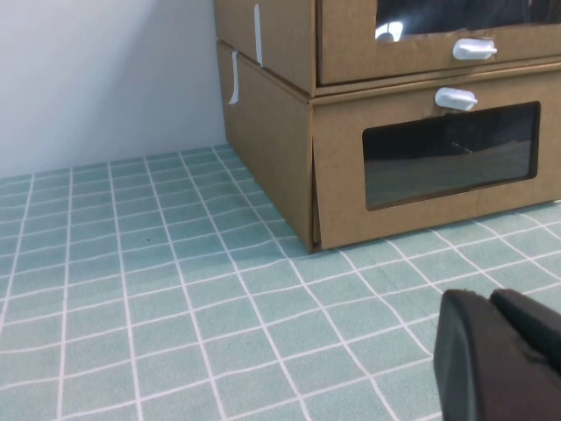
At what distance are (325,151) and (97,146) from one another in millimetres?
338

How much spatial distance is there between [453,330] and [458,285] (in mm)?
305

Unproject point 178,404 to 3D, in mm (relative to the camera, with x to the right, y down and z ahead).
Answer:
(-56, 108, 307)

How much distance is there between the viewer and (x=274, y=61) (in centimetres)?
44.2

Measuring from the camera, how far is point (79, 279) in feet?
1.384

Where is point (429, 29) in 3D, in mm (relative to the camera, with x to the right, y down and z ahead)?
(112, -137, 389)

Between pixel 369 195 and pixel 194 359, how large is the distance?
0.190 m

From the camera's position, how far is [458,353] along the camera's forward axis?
0.322ft

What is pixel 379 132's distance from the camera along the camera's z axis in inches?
16.13

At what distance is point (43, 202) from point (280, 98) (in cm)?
27.8

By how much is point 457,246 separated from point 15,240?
38.5cm

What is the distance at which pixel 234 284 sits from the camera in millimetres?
407

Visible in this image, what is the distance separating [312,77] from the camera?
0.378 m

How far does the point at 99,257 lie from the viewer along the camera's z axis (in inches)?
17.70

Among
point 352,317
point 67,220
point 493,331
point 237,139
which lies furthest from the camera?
point 237,139

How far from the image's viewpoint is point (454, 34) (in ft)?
1.295

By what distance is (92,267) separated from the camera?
438mm

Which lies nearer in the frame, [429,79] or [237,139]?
[429,79]

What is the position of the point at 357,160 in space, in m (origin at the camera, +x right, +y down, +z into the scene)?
(0.063, -0.045, 0.412)

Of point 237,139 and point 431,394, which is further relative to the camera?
point 237,139

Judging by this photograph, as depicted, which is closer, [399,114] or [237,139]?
[399,114]

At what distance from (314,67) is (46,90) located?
0.350 m

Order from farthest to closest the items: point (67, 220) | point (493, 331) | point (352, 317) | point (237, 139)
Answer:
point (237, 139) > point (67, 220) > point (352, 317) > point (493, 331)
